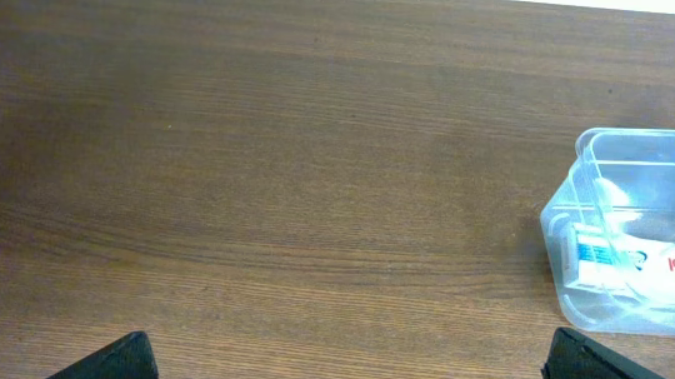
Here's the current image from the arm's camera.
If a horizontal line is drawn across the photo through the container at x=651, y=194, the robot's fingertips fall below it.
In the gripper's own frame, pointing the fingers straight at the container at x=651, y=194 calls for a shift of 267 millimeters to the right and 75 millimeters down.
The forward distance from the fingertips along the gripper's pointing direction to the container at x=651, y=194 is 260 millimeters.
